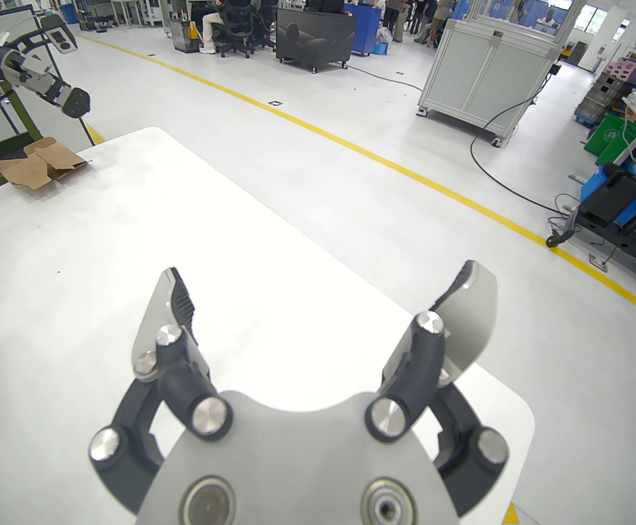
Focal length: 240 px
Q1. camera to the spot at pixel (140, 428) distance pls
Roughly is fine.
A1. The depth is 67 millimeters.

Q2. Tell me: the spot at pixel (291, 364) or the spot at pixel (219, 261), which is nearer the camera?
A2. The spot at pixel (291, 364) is closest.

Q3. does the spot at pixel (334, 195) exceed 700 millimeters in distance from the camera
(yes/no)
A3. Yes

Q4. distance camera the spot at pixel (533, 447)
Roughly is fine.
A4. The camera is 743 millimeters from the spot at pixel (533, 447).

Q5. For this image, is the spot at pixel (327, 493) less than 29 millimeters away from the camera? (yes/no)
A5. No

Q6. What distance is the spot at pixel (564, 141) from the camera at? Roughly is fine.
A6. I'd estimate 2683 millimeters.

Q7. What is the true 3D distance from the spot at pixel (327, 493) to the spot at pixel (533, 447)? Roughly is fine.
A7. Looks like 1240 millimeters.

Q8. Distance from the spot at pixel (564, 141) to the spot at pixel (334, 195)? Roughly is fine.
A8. About 3346 millimeters.

